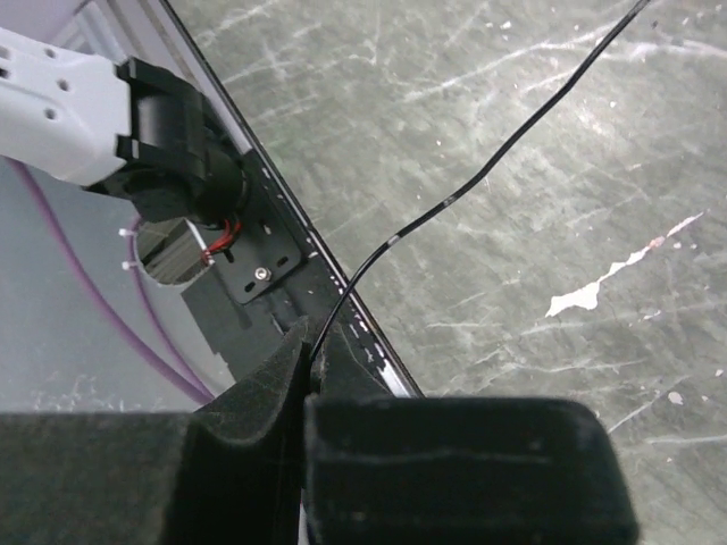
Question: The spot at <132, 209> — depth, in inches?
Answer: 18.0 inches

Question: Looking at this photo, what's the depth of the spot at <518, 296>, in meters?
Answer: 0.351 meters

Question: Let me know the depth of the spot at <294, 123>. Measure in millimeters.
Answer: 423 millimeters

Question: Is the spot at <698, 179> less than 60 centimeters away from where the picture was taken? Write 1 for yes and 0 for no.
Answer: 1

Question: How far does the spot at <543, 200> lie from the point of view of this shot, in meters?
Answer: 0.354 meters

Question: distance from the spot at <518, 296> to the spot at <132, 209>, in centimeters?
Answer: 35.3 centimeters

